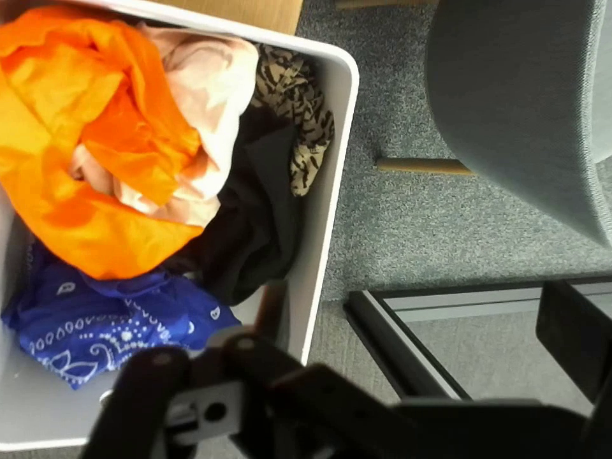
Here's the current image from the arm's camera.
**The spot at (463, 307) vs the spot at (433, 438), which is nearer the lens?**
The spot at (433, 438)

**hey which is further back, the spot at (405, 336) or the spot at (458, 51)**
The spot at (405, 336)

**Of the spot at (407, 286) and the spot at (227, 44), is the latter farther from the camera?**
No

